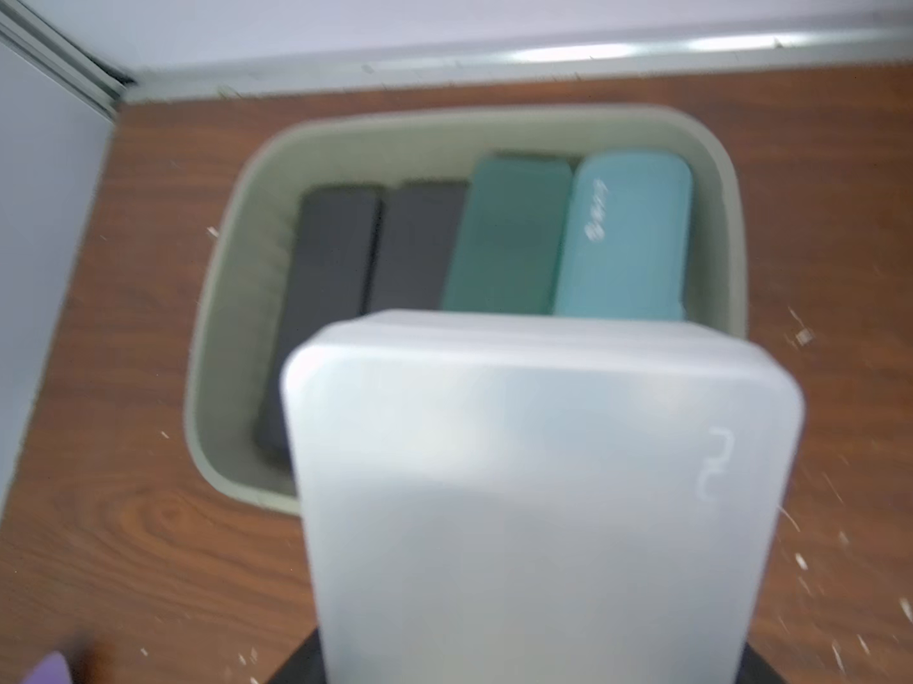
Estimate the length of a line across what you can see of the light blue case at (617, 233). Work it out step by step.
Physical span ≈ 7.7 cm
Endpoints: (565, 230), (688, 237)
Span in pixels = √((688 - 565)² + (237 - 230)²) = 123 px
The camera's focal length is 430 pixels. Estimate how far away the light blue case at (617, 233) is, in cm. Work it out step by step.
Distance from the camera = focal length × physical span / span in pixels = 430 × 7.7 / 123 = 26.9 cm
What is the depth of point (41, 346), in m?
0.464
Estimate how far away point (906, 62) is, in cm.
31.0
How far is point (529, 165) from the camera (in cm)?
30.0
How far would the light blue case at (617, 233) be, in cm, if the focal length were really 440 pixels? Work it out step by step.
Distance from the camera = focal length × physical span / span in pixels = 440 × 7.7 / 123 = 27.5 cm
